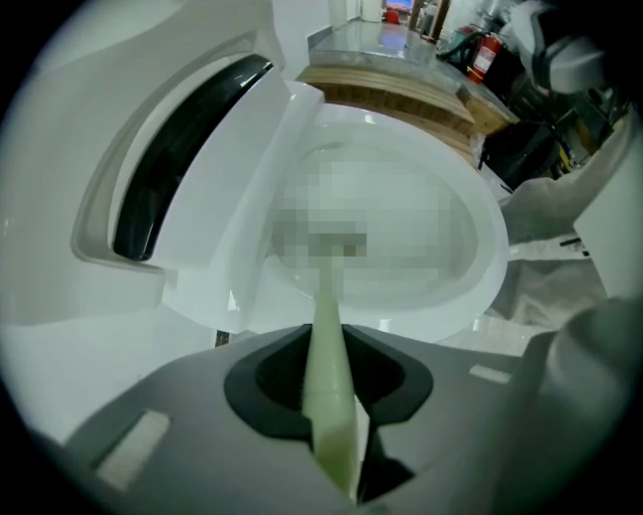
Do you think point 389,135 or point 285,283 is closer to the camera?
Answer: point 285,283
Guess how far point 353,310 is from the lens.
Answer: 16.4 cm
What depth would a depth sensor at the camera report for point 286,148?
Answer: 16.7 cm
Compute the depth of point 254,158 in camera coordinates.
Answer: 14.5 cm
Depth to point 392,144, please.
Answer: 22.7 cm
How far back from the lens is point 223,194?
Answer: 12.5 cm
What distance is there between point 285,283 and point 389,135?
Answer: 29.9 cm
